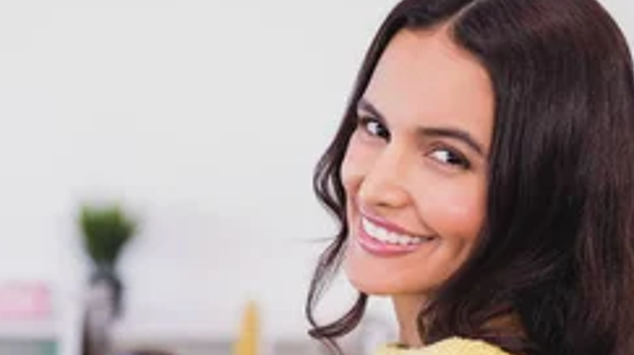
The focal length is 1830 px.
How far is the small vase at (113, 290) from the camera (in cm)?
437.1
